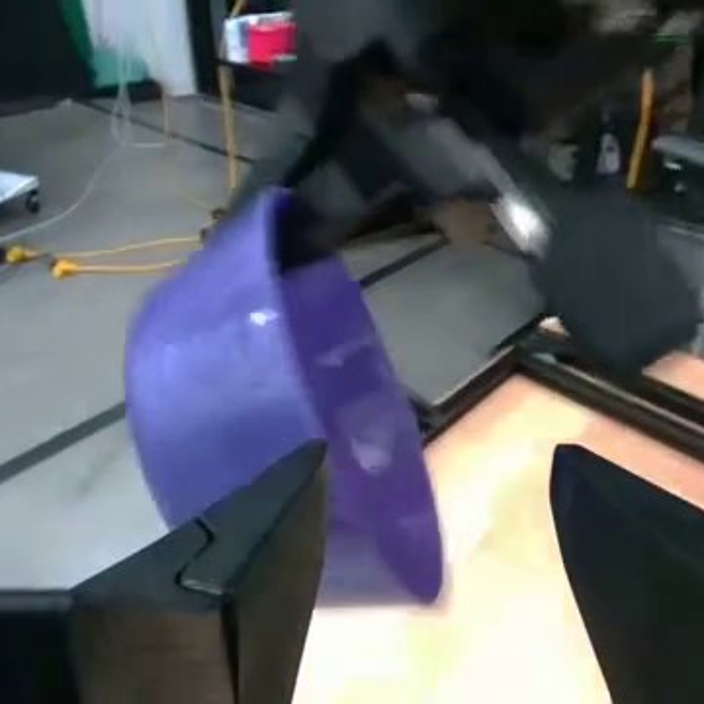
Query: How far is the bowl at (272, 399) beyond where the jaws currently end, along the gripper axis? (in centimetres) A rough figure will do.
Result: 2
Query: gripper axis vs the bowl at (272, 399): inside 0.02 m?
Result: No
